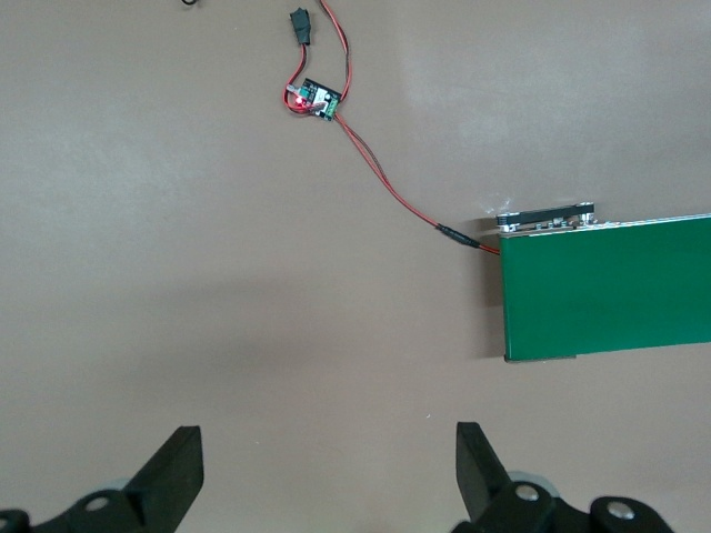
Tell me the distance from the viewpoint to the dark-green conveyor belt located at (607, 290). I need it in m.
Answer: Roughly 0.494 metres
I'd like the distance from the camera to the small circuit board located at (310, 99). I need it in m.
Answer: Roughly 0.524 metres
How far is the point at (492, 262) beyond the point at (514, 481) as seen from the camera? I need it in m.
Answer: Roughly 0.450 metres
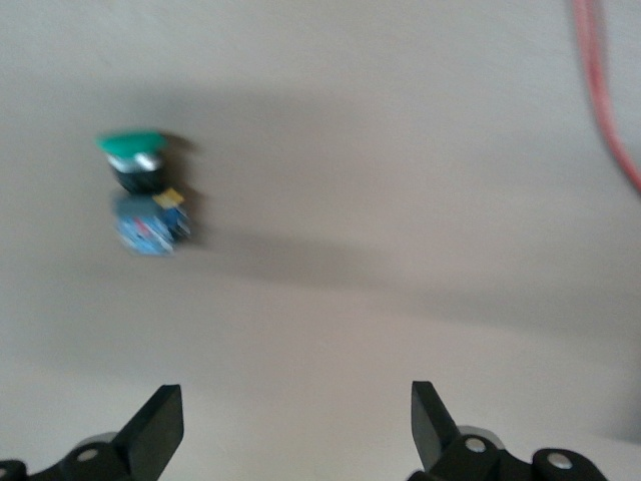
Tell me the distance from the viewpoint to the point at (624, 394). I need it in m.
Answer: Roughly 0.289 metres
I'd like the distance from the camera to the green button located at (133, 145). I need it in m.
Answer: Roughly 0.238 metres
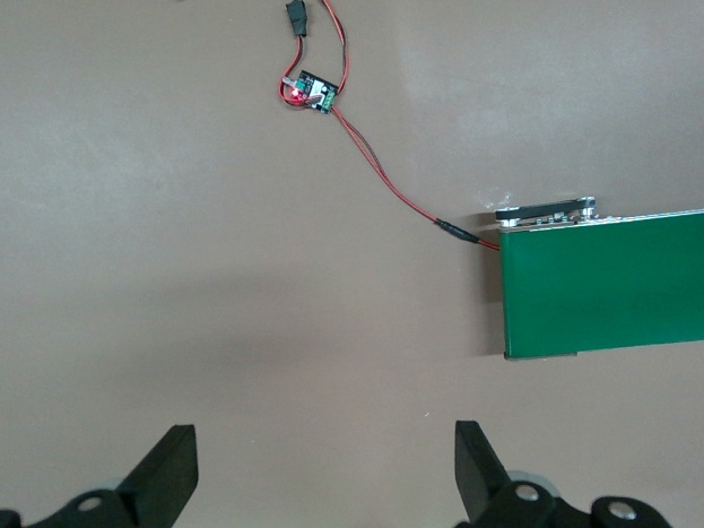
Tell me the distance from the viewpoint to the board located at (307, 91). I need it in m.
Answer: Roughly 0.526 metres
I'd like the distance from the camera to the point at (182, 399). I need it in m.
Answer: Roughly 0.617 metres
